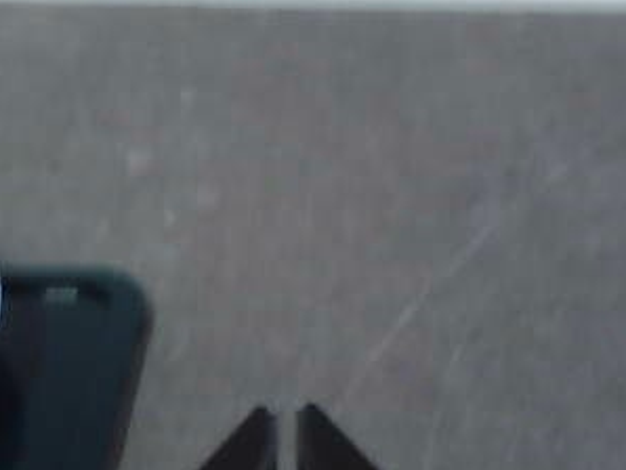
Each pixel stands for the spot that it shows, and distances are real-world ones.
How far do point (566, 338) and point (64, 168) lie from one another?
0.821 ft

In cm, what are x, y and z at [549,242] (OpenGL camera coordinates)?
(10.2, -0.3, -41.4)

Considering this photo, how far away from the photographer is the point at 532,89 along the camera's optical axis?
0.563 m

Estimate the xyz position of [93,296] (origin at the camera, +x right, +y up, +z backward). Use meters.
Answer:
(-0.085, -0.024, -0.366)

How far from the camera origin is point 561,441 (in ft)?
1.017

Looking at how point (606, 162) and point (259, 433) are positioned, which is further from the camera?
point (606, 162)

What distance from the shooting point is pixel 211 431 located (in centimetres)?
30.8

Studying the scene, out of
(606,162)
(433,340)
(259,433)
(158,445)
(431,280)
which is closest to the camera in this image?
(259,433)

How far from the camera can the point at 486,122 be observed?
0.520 metres

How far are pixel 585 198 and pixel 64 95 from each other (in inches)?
11.48

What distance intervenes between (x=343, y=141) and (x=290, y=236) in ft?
0.322

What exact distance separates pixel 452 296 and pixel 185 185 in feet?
0.474

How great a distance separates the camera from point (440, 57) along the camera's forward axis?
0.606m

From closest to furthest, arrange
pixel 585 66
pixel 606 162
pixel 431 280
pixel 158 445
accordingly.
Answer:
pixel 158 445 → pixel 431 280 → pixel 606 162 → pixel 585 66

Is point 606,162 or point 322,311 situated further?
point 606,162

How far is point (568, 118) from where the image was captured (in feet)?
1.731

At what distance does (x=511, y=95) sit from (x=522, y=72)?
41 millimetres

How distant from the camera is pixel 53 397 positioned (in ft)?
1.036

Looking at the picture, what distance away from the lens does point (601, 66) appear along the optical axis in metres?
0.597

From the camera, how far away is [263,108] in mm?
530

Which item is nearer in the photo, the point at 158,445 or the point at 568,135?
the point at 158,445

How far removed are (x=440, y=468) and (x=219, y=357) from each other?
8.9 centimetres

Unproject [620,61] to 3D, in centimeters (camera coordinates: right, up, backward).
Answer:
(19.5, 11.0, -60.6)
